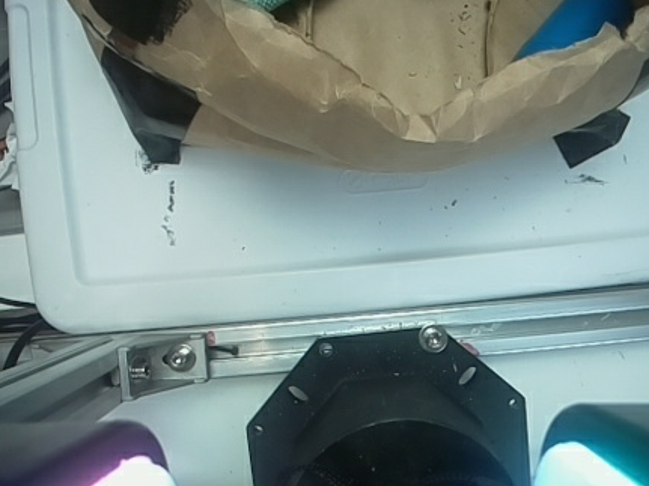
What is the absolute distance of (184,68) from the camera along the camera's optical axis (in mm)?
189

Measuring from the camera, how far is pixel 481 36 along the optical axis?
290 millimetres

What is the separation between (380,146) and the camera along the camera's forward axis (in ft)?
0.61

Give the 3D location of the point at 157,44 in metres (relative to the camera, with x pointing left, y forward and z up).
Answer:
(0.062, 0.188, 0.074)

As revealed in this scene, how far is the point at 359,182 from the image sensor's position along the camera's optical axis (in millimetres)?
293

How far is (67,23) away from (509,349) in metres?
0.34

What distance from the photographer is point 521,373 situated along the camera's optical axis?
0.927ft

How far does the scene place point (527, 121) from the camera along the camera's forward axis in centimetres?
18.5

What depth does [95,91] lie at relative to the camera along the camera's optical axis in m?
0.31

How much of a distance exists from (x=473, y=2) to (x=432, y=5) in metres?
0.02

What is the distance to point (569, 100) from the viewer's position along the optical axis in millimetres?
179

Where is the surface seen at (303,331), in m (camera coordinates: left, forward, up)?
(0.013, 0.289, -0.052)

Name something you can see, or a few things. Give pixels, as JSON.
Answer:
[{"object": "white plastic board", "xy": [380, 226]}]
